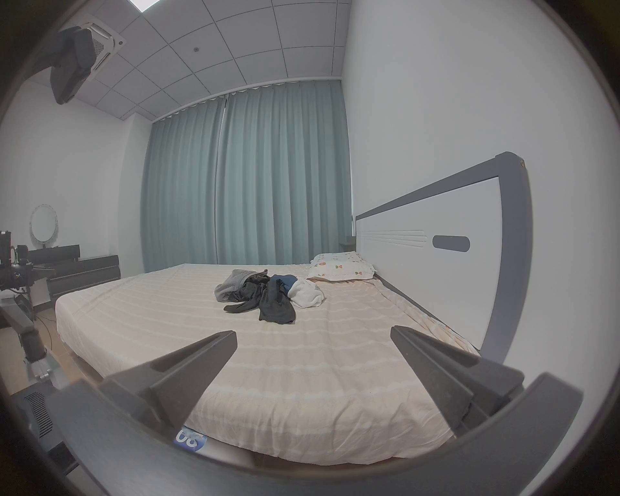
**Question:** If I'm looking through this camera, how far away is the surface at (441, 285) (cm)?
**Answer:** around 41.7 centimetres

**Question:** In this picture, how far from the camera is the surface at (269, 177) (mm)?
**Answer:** around 1888 millimetres

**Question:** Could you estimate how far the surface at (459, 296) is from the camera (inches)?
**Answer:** around 13.4 inches

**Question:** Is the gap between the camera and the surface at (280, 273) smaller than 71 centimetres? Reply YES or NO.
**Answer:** NO

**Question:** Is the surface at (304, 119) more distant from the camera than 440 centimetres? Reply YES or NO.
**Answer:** NO

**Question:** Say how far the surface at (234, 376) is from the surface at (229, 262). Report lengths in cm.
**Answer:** around 190.5 centimetres

